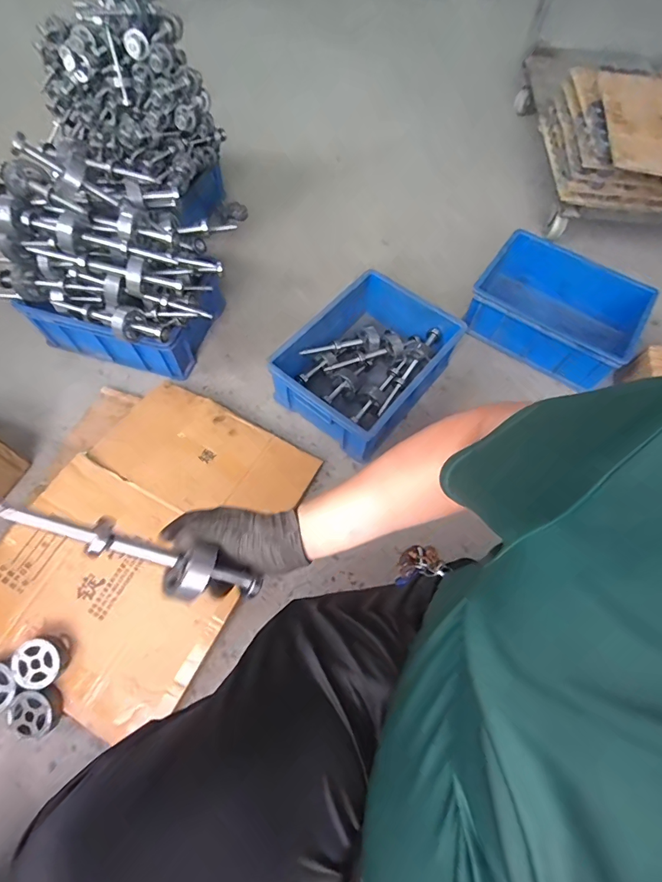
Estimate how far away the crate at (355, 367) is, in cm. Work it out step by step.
Edge pixels: (416, 295), (308, 422)
Real size ≈ 40.4 cm
Size in the image = √((416 - 308)² + (422 - 295)²) = 167 px
Focal length ≈ 410 px
Distance from the camera = focal length × real size / size in the image = 410 × 40.4 / 167 = 99.2 cm
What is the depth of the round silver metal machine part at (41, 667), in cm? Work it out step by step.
Edge pixels: (8, 662), (67, 662)
Real size ≈ 9.9 cm
Size in the image = 67 - 8 = 59 px
Distance from the camera = focal length × real size / size in the image = 410 × 9.9 / 59 = 68.8 cm
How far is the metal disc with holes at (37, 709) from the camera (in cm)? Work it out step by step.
Edge pixels: (6, 713), (61, 713)
Real size ≈ 9.1 cm
Size in the image = 61 - 6 = 55 px
Distance from the camera = focal length × real size / size in the image = 410 × 9.1 / 55 = 67.8 cm
